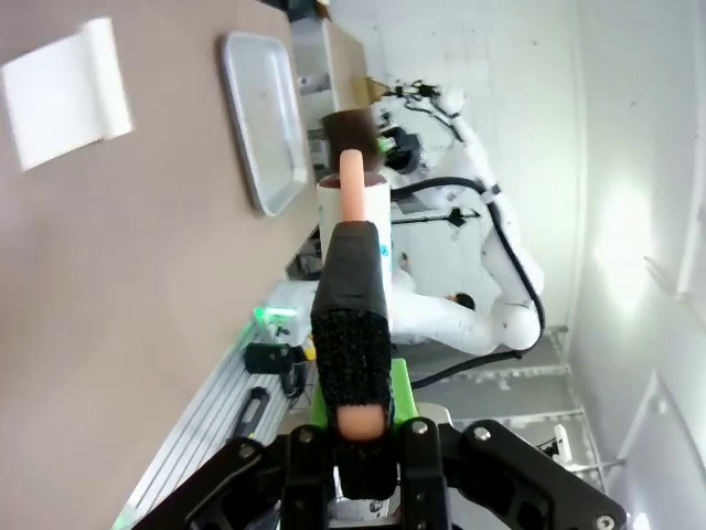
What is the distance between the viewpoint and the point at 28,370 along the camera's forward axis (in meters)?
0.255

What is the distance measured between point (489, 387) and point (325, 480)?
170.56 inches

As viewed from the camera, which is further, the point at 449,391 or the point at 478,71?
the point at 449,391

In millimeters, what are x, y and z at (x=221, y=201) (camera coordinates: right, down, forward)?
(-226, -135, 607)

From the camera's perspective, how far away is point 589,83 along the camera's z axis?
2770mm

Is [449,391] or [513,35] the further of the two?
[449,391]

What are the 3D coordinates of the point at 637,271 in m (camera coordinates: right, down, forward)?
(2.001, -0.105, 2.415)

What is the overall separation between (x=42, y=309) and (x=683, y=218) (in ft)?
8.626

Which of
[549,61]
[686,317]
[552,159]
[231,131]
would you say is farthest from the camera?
[552,159]

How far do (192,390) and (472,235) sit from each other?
12.295 feet

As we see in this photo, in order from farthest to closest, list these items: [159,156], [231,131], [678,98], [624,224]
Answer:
1. [624,224]
2. [678,98]
3. [231,131]
4. [159,156]

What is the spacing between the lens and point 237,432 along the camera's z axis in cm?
86.3

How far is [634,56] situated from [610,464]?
3164mm

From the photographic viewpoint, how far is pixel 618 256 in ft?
8.961

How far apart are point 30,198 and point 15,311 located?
0.101 metres

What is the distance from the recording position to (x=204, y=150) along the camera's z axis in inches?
21.87

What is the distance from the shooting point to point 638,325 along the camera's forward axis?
2418mm

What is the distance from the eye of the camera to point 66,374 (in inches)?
11.83

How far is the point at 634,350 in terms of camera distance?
8.101 feet

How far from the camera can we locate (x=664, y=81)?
5.404 feet

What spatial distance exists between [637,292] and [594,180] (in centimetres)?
118.9

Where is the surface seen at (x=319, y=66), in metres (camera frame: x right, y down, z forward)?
(-0.406, -2.127, 3.472)

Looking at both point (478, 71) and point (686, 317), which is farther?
point (478, 71)
